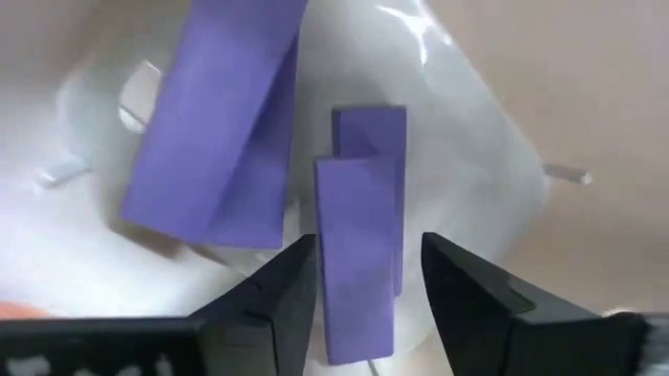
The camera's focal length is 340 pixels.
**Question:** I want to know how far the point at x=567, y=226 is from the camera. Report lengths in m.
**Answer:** 0.161

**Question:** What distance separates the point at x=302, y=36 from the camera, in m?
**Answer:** 0.120

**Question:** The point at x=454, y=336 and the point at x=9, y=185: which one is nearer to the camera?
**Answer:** point at x=454, y=336

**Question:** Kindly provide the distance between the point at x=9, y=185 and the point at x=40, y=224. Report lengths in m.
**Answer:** 0.015

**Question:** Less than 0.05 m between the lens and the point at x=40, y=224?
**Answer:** no

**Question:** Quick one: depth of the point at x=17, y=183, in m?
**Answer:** 0.111

